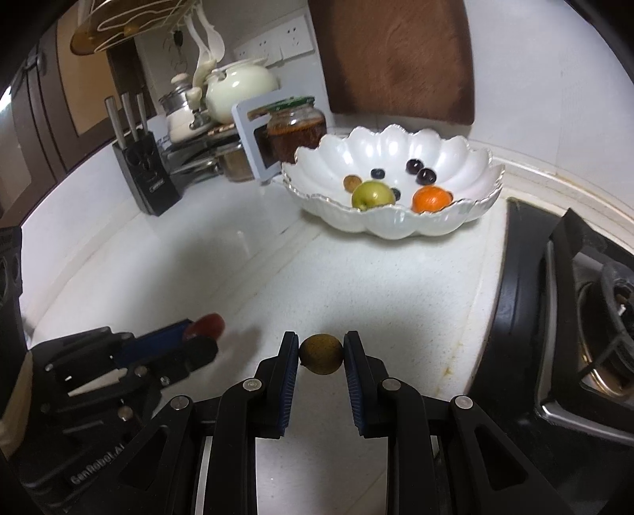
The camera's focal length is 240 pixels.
Could you estimate how far pixel (x=350, y=360) is from the camera?
A. 66 millimeters
B. 98 millimeters
B
Could you estimate how far pixel (x=206, y=91) is from the camera?
A. 770 millimeters
B. 389 millimeters
B
Could you estimate how far pixel (x=340, y=182) is from the camera?
A. 556 millimeters
B. 355 millimeters
C. 871 millimeters
D. 1364 millimeters
B
Could you estimate how far pixel (x=278, y=97) is from the camera?
A. 381 millimeters
B. 735 millimeters
A
Could you estimate how far pixel (x=190, y=414) is from the camera?
A. 61 millimeters
B. 28 millimeters
C. 133 millimeters
D. 293 millimeters
A
Could you estimate how far pixel (x=187, y=95) is from the camera?
A. 452 millimeters
B. 666 millimeters
C. 209 millimeters
D. 307 millimeters
D
